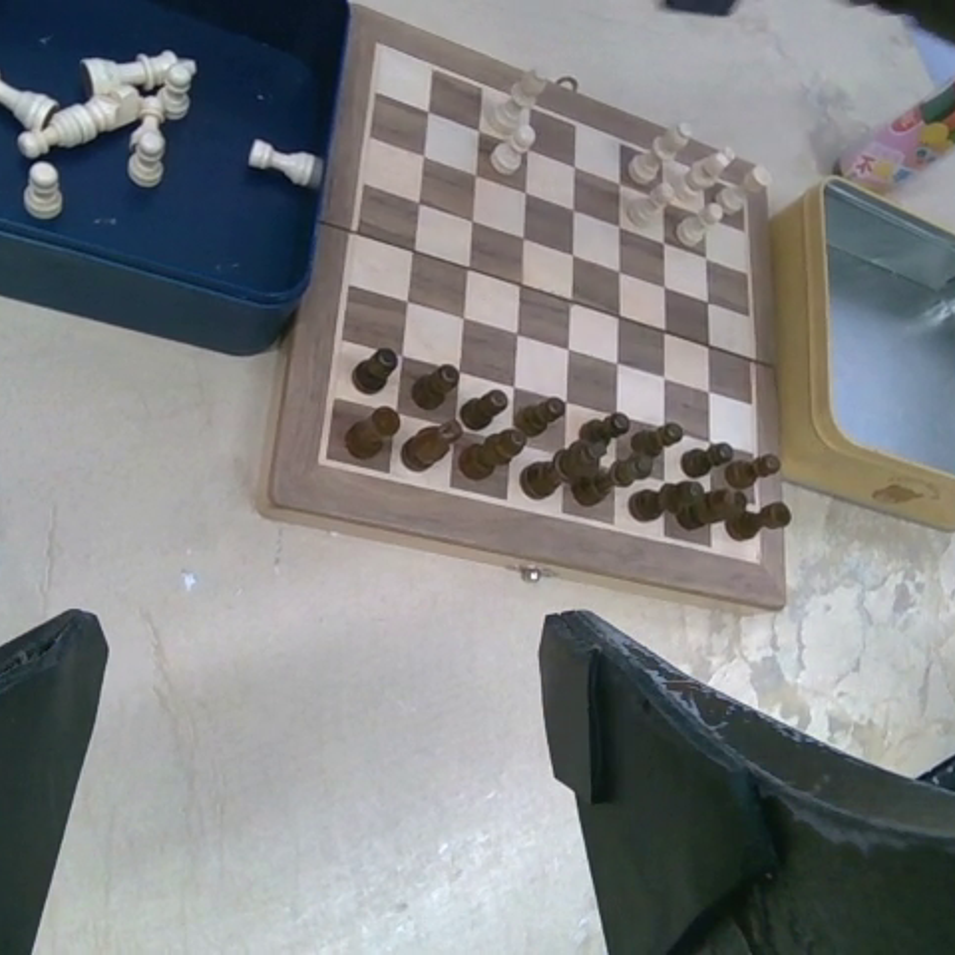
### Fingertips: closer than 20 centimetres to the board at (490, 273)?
no

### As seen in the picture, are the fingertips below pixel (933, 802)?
No.

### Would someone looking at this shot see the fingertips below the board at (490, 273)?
Yes.

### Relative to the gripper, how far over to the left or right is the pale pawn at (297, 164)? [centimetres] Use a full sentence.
The lateral shift required before the jaws line up with the pale pawn at (297, 164) is 3.2 centimetres left.

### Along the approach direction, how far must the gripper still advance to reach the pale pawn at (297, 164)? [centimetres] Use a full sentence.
Depth-wise, along the approach, the pale pawn at (297, 164) lies in front of the fingers by 32.9 centimetres.

